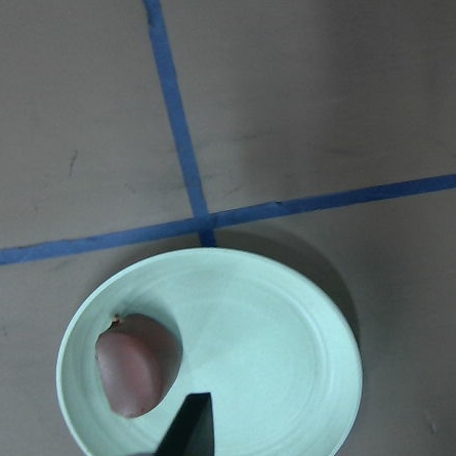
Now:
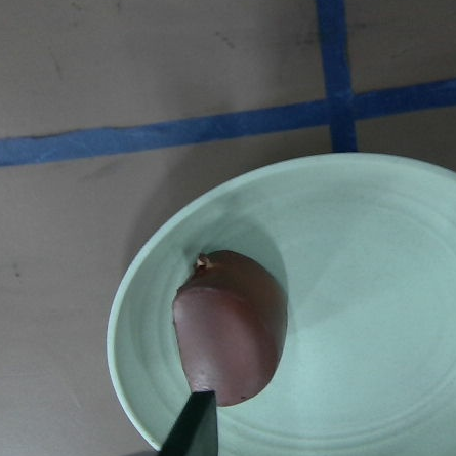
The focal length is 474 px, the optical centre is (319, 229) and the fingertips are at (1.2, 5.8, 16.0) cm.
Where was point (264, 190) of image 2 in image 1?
[157, 272]
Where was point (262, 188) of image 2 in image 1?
[155, 270]
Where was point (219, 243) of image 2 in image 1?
[133, 308]
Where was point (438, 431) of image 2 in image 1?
[305, 450]
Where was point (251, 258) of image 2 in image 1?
[154, 318]
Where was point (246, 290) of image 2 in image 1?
[145, 335]
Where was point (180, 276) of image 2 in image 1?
[105, 329]
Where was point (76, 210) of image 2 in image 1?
[43, 291]
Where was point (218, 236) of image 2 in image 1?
[132, 303]
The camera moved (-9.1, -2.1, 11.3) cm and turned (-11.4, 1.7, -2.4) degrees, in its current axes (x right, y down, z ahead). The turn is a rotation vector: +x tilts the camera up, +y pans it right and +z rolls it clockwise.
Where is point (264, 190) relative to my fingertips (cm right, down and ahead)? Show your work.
Match in image 1: (157, 272)
Lens distortion: small
Corrected for the turn = (157, 272) rotated by (11.4, -1.7, 2.4) degrees = (141, 170)
Shift in x = 141 − 264 = -123 px
Pixels from centre = 141 − 319 = -178 px
Depth = (focal length × move right − pixels from centre × move ahead) ÷ shift = (474 × (-9.1) − (-178) × 11.3) ÷ (-123) = (-4313.4 − (-2011.4)) ÷ (-123) = -2302 ÷ (-123) = 18.7 cm
Right of the camera = (x − centre x) × depth ÷ focal length = (264 − 319) × 18.7 ÷ 474 = -2.2 cm
Down from the camera = (y − centre y) × depth ÷ focal length = (190 − 229) × 18.7 ÷ 474 = -1.5 cm
From the fingertips = (right, down, depth) − fingertips = (-2.2, -1.5, 18.7) − (1.2, 5.8, 16.0) = (-3.4, -7.3, 2.7) cm
Would the fingertips close on that exact spot? no
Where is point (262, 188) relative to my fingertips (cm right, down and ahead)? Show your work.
Match in image 1: (155, 270)
Lens distortion: small
Corrected for the turn = (155, 270) rotated by (11.4, -1.7, 2.4) degrees = (139, 168)
Shift in x = 139 − 262 = -123 px
Pixels from centre = 139 − 319 = -180 px
Depth = (focal length × move right − pixels from centre × move ahead) ÷ shift = (474 × (-9.1) − (-180) × 11.3) ÷ (-123) = (-4313.4 − (-2034)) ÷ (-123) = -2279.4 ÷ (-123) = 18.5 cm
Right of the camera = (x − centre x) × depth ÷ focal length = (262 − 319) × 18.5 ÷ 474 = -2.2 cm
Down from the camera = (y − centre y) × depth ÷ focal length = (188 − 229) × 18.5 ÷ 474 = -1.6 cm
From the fingertips = (right, down, depth) − fingertips = (-2.2, -1.6, 18.5) − (1.2, 5.8, 16.0) = (-3.4, -7.4, 2.5) cm
Would the fingertips close on that exact spot? no
